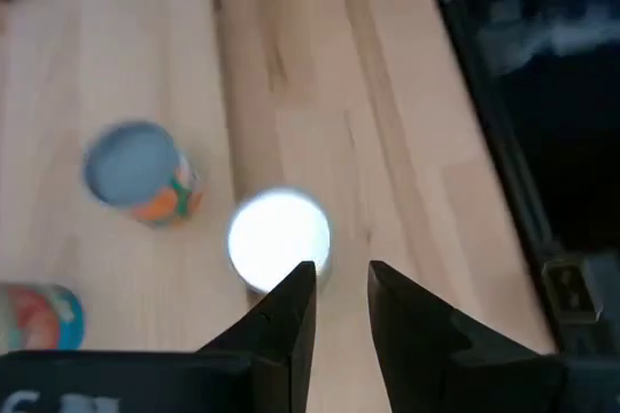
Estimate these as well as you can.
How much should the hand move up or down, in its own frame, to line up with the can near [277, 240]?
The gripper should go 4.1 cm down.
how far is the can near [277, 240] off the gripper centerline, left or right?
Around 2.8 cm left.
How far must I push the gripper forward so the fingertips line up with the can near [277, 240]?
About 11.6 cm along the axis.
